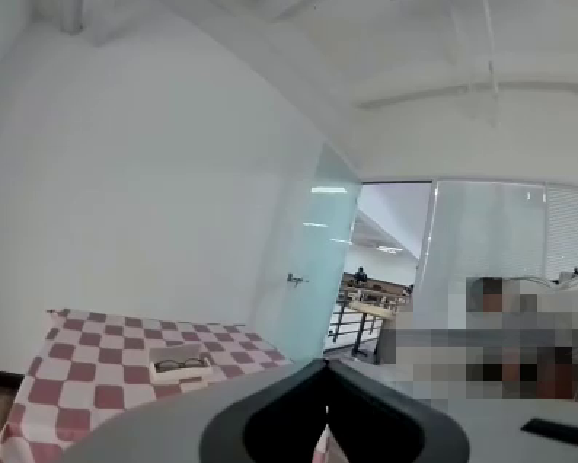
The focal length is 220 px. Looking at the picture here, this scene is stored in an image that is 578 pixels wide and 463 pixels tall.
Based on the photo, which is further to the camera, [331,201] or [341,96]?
[341,96]

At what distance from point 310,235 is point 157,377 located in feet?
5.906

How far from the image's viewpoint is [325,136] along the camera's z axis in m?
2.216

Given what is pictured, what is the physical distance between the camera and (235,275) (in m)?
1.670

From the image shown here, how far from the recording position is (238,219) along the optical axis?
166.7 cm

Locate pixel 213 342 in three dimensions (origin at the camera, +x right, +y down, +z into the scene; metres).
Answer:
(-0.303, 0.422, 0.783)

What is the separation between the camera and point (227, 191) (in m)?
1.600

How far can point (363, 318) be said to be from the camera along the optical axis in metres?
2.955

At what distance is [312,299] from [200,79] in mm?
2120

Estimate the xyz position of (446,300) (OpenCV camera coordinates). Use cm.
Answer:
(145.4, 63.4, 166.6)

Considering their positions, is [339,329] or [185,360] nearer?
[185,360]

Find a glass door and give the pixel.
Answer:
(305, 256)

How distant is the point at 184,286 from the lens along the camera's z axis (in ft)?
4.680

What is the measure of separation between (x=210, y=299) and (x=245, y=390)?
1634mm

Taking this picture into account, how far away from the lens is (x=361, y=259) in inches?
153.24

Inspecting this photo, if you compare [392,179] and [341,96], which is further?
[341,96]

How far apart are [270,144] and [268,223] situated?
2.142ft

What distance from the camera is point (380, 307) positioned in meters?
2.816
